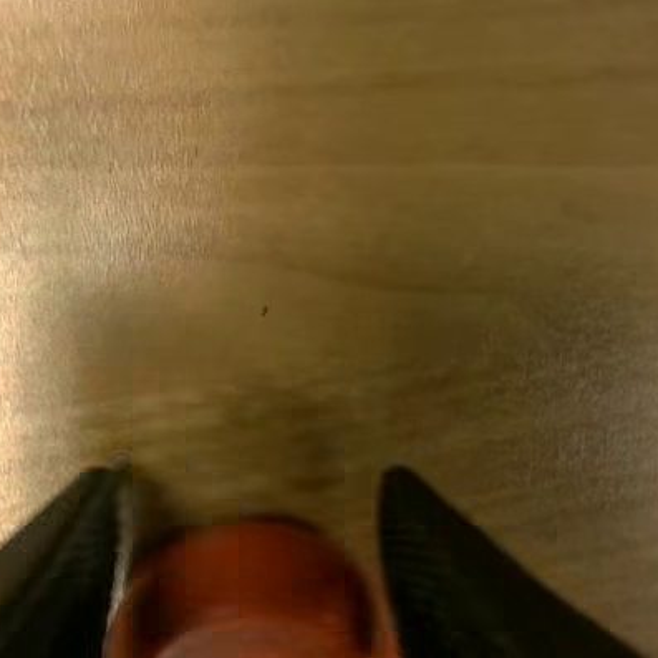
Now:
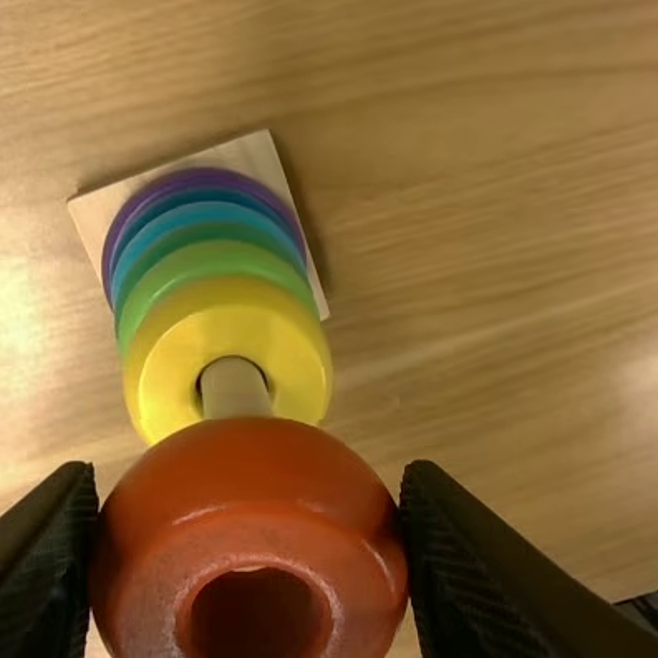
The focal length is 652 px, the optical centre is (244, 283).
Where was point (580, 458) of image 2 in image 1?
out of view
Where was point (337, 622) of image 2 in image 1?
moved
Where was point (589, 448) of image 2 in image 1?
out of view
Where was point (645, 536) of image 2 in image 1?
out of view
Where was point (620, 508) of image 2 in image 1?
out of view
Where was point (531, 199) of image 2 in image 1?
out of view
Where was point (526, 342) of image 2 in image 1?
out of view
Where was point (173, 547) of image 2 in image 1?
moved
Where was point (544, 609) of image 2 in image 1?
on the gripper
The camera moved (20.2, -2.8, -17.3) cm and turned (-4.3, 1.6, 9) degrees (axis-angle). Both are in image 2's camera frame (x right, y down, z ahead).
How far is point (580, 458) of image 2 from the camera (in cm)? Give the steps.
Match in image 1: out of view, so can't triangulate
Depth ~ 33.4 cm
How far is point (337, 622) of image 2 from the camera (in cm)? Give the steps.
Match in image 1: it moved, so can't triangulate
Depth ~ 8.0 cm
